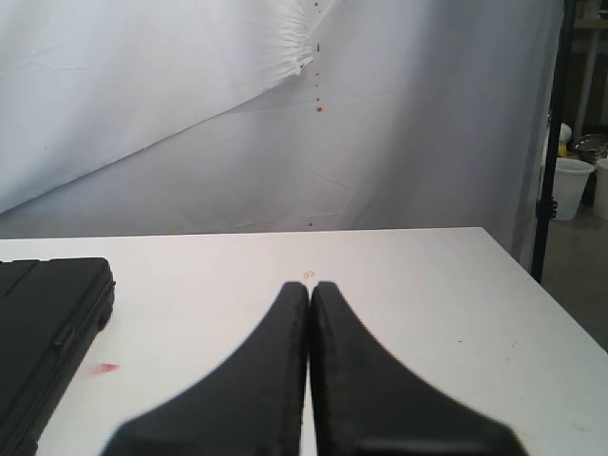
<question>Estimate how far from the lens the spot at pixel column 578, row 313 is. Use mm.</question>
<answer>1868mm</answer>
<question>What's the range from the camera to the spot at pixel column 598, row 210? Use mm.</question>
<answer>2858mm</answer>
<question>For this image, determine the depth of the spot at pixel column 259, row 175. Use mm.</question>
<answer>1028mm</answer>
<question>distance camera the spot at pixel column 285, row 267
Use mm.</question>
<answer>634mm</answer>
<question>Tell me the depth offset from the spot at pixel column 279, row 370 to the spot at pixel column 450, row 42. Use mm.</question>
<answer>876mm</answer>
